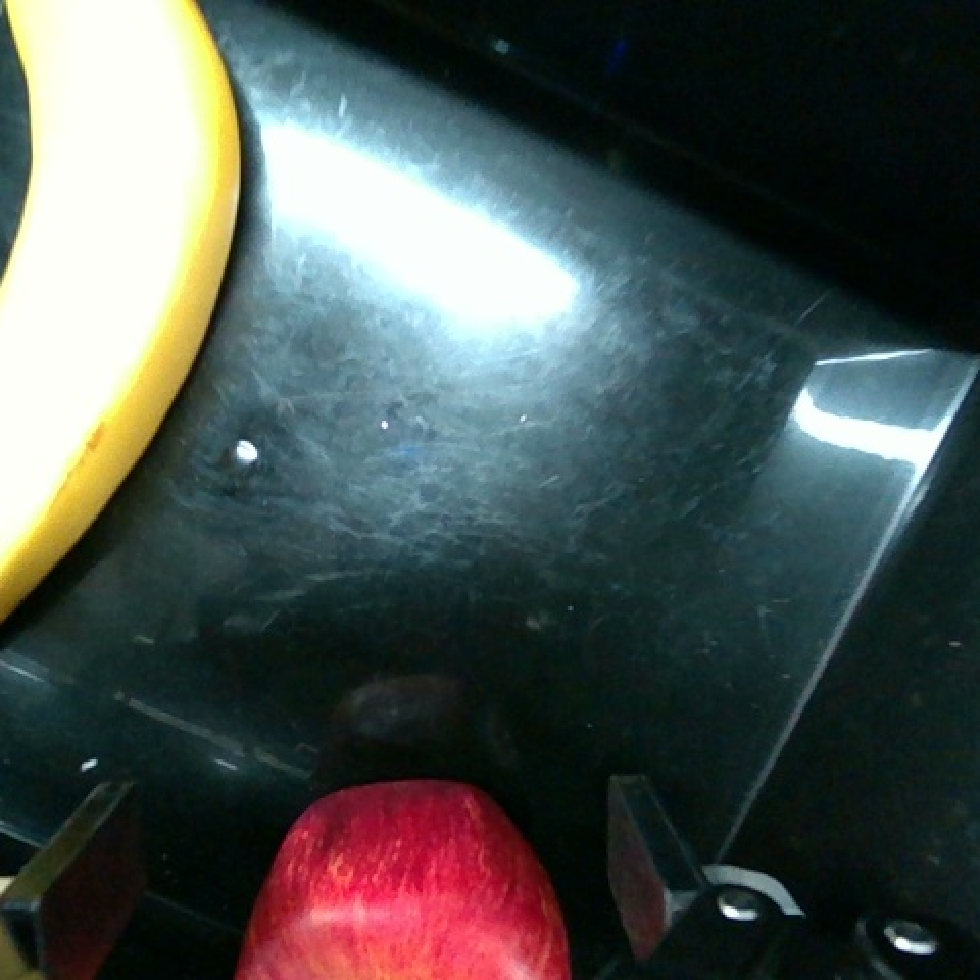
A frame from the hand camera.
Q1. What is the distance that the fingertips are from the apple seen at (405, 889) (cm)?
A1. 2.2 cm

